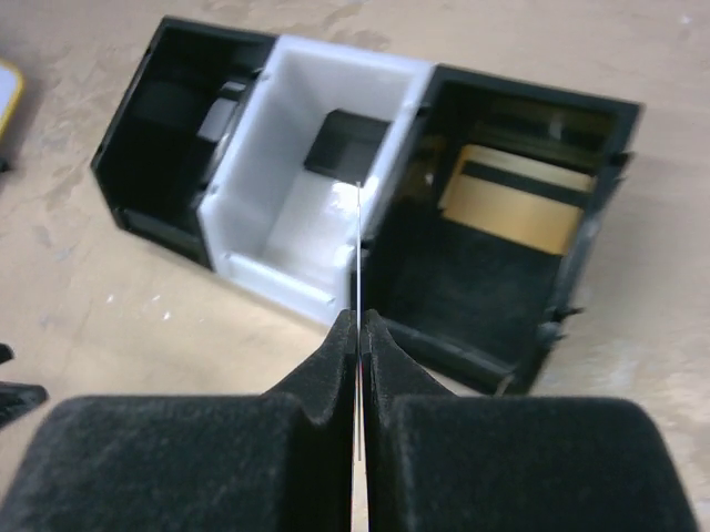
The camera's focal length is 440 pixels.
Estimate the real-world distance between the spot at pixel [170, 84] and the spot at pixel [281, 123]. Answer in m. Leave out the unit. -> 0.122
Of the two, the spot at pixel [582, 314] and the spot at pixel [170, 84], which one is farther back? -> spot at pixel [170, 84]
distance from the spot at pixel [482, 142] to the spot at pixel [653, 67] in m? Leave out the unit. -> 0.129
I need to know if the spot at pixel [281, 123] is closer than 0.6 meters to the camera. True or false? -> True
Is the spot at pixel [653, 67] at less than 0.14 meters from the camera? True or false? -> False
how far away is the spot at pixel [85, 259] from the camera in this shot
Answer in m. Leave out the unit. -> 0.434
